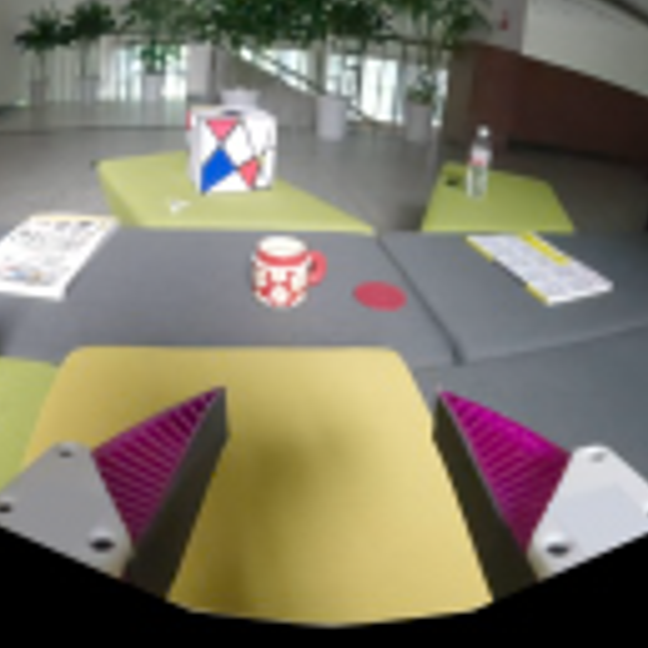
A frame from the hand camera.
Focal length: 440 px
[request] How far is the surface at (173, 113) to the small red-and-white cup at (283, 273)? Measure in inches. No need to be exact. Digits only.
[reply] 191
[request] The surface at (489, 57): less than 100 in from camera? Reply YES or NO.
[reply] NO
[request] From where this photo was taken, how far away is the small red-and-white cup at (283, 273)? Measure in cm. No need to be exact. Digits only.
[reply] 67
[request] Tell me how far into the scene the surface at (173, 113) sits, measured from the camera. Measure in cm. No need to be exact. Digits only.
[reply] 455
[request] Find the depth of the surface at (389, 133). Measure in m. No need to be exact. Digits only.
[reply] 4.54
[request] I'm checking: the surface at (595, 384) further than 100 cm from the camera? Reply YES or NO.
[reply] NO
